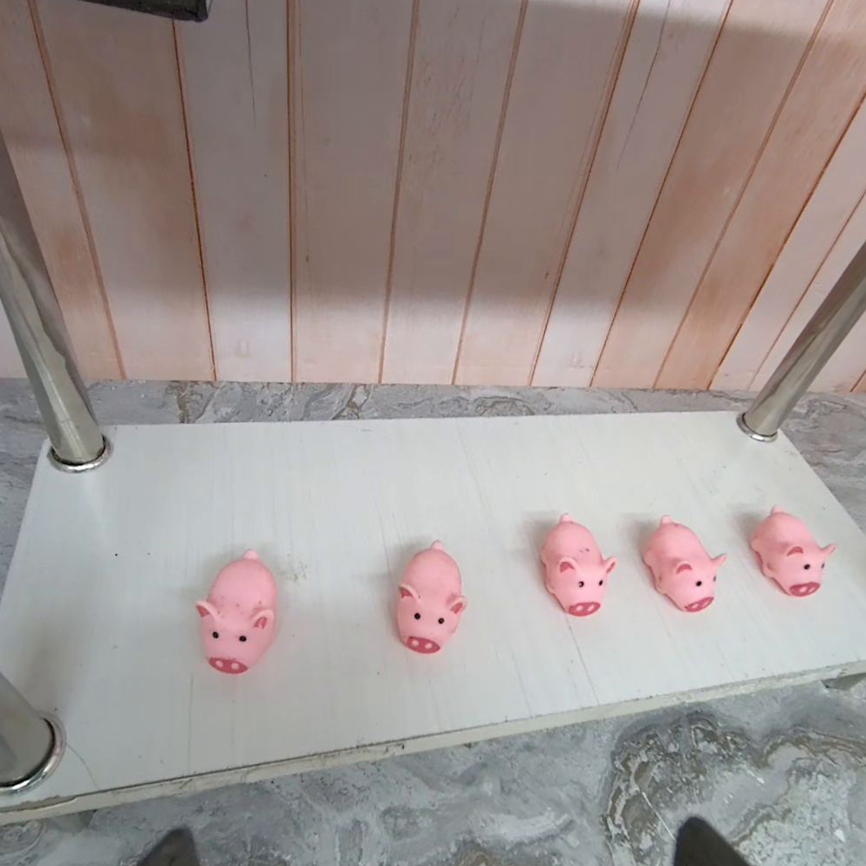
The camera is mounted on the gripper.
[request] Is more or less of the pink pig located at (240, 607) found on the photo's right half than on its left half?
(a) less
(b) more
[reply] a
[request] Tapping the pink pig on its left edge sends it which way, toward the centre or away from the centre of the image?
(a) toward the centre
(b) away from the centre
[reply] a
